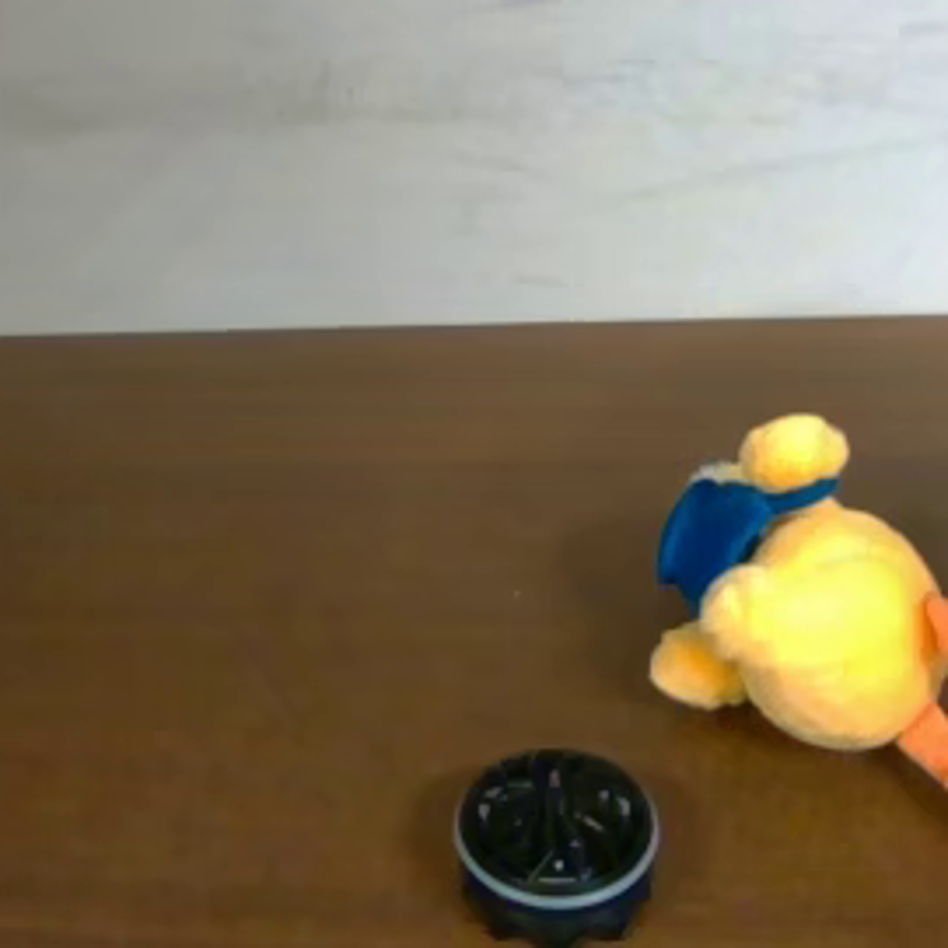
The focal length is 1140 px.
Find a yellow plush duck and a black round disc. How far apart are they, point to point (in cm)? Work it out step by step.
Yellow plush duck: at (837, 613), depth ≈ 30.6 cm
Black round disc: at (554, 844), depth ≈ 28.4 cm
Difference across the image ≈ 9.6 cm
Depth difference = 30.6 − 28.4 = 2.2 cm
Straight-line distance = √(difference across the image² + depth difference²) = √(9.6² + 2.2²) = 9.8 cm
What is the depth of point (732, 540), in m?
0.339
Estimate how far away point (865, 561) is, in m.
0.314
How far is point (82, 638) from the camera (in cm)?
40.7
